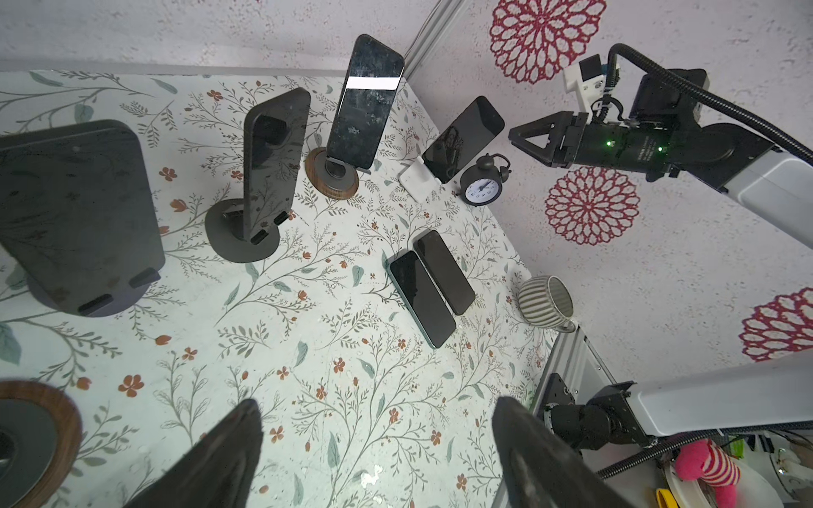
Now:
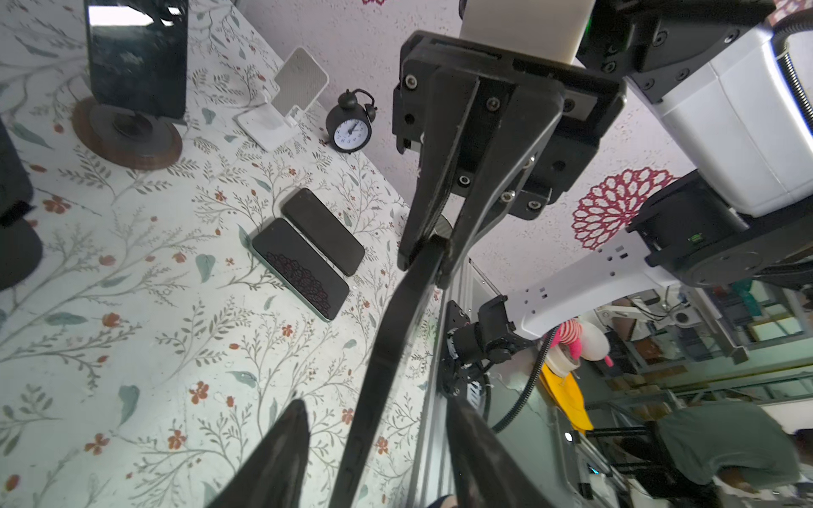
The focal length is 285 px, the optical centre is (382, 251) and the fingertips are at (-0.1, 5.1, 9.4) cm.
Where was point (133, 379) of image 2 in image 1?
[306, 339]
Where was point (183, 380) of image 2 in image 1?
[332, 352]
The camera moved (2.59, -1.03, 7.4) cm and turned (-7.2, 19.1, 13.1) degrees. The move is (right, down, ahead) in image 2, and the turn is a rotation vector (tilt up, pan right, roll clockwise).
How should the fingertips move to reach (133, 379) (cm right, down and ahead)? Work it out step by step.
Same point in image 1: (306, 339)
Lens distortion: small
Without the rotation = (306, 339) rotated by (7.2, -19.1, -13.1) degrees = (218, 339)
Parallax in x = 218 - 133 = 85 px
Pixels from centre = 218 - 382 = -164 px
Depth = (focal length · move right - pixels from centre · move ahead) / parallax = (285 · 2.59 - (-164) · 7.4) / 85 = (738.15 - (-1213.6)) / 85 = 1951.75 / 85 = 23.0 cm
Right of the camera ≈ -20.1 cm
Down from the camera ≈ 9.7 cm
Offset = (right, down, depth) - fingertips = (-20.1, 9.7, 23.0) - (-0.1, 5.1, 9.4) = (-20.0, 4.6, 13.6) cm
Between the fingers? no
